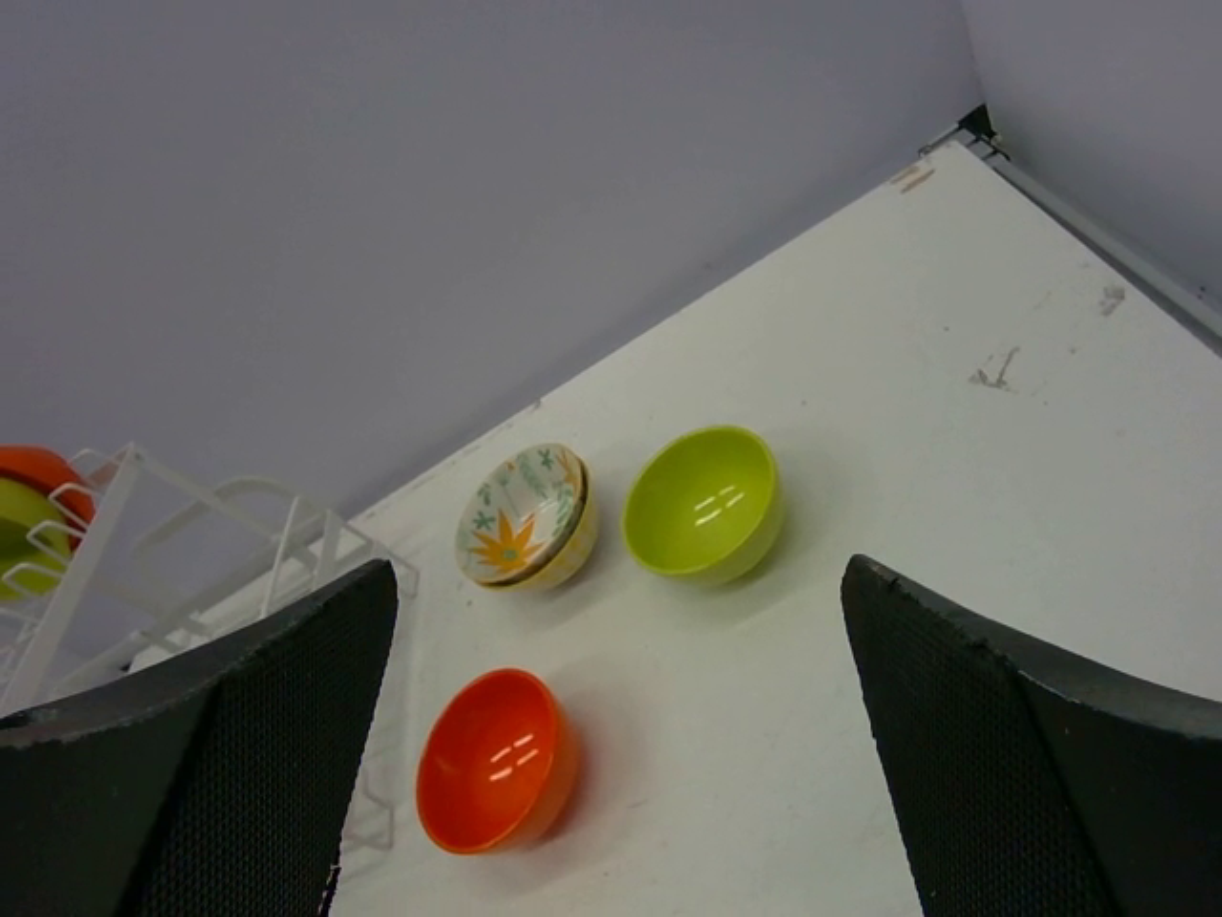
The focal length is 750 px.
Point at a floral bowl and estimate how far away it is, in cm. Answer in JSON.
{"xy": [524, 516], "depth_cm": 61.4}
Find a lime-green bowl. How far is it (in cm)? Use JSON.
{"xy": [705, 503], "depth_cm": 51.7}
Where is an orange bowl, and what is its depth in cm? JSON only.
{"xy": [495, 759], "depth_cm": 48.7}
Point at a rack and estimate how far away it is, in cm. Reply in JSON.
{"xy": [191, 554], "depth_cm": 87.9}
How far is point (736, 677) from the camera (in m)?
0.454
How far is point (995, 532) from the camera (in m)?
0.415
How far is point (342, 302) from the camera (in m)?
0.685
